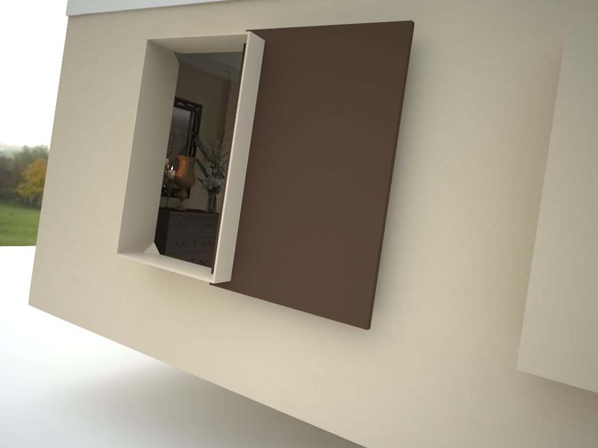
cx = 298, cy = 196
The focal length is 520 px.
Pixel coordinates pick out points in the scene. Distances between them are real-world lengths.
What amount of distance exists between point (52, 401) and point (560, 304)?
3.83m

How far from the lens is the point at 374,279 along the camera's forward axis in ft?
8.00

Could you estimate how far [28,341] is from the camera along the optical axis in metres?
5.30

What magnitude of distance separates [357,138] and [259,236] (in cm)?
76

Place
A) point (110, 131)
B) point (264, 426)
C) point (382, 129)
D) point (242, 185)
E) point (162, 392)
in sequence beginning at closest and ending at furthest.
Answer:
1. point (382, 129)
2. point (242, 185)
3. point (110, 131)
4. point (264, 426)
5. point (162, 392)

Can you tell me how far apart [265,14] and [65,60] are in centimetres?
193

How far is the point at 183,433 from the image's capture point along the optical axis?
3.87 metres

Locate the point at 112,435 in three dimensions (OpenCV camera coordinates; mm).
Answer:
(-1332, 1709, 3692)

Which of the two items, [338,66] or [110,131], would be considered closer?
[338,66]

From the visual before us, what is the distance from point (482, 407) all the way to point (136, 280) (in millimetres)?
2268

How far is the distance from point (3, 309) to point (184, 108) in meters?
3.47

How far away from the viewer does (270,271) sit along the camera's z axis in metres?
2.75

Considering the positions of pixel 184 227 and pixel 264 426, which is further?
pixel 184 227

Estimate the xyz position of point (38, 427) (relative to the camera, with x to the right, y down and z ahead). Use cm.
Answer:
(-184, 164, 365)

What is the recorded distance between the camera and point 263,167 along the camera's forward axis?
282 cm

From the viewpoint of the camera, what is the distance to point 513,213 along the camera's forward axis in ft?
7.40

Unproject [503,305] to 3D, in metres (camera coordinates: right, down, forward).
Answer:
(0.89, 0.48, 2.25)

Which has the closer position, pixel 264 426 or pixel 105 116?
pixel 105 116

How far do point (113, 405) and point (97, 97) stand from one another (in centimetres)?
244

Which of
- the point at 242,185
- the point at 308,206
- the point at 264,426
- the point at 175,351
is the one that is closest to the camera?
the point at 308,206

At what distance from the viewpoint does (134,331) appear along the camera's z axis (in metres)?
3.45

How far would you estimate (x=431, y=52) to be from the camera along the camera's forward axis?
2.50 m

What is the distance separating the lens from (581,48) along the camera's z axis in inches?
75.2
